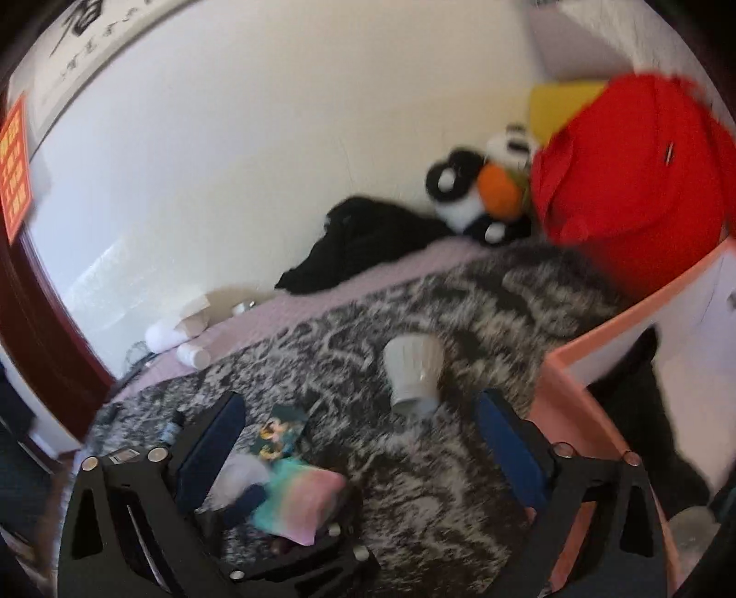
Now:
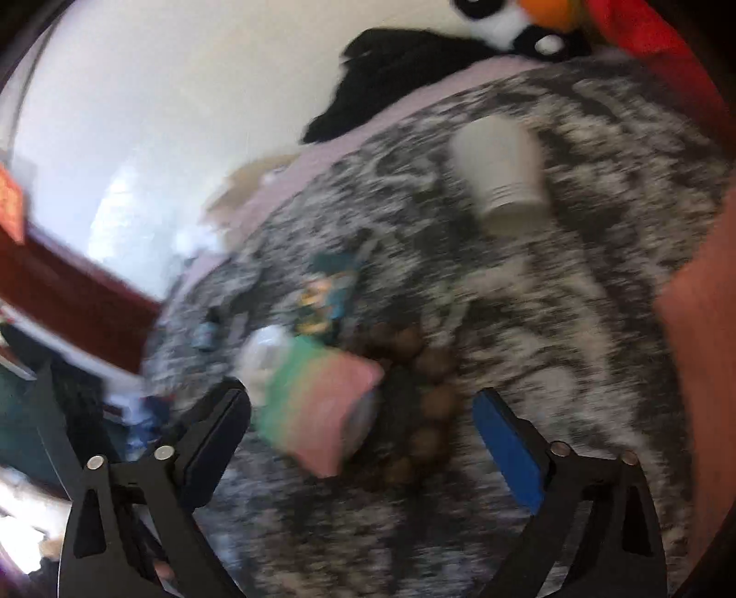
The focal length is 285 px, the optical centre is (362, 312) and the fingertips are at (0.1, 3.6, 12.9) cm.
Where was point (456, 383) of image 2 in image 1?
[363, 503]
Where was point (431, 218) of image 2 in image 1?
[361, 393]
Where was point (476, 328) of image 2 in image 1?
[379, 471]
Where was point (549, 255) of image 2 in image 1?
[437, 428]
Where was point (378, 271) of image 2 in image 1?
[319, 425]
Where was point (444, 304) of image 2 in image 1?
[360, 454]
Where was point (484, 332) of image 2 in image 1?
[384, 474]
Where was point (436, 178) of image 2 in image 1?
[371, 361]
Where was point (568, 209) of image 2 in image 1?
[462, 393]
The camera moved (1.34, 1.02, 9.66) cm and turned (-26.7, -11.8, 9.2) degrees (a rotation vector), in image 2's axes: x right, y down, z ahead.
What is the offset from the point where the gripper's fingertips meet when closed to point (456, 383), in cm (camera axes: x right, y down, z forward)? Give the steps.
Same point in image 1: (363, 503)
Lens distortion: too large to triangulate
Depth ≈ 14.0 cm
Right of the camera ≈ 4.9 cm
Down from the camera ≈ 3.7 cm
Offset = (right, down, depth) − fingertips = (4.9, 3.7, 14.0) − (0.1, 3.6, 12.9) = (4.8, 0.1, 1.1) cm
Between the fingers? maybe
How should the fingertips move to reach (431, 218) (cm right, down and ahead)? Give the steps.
Same point in image 1: (361, 393)
Lens distortion: too large to triangulate
Depth ≈ 19.9 cm
Right of the camera ≈ 5.1 cm
Down from the camera ≈ -7.0 cm
Offset = (right, down, depth) − fingertips = (5.1, -7.0, 19.9) − (0.1, 3.6, 12.9) = (5.0, -10.6, 7.0) cm
Between the fingers? no
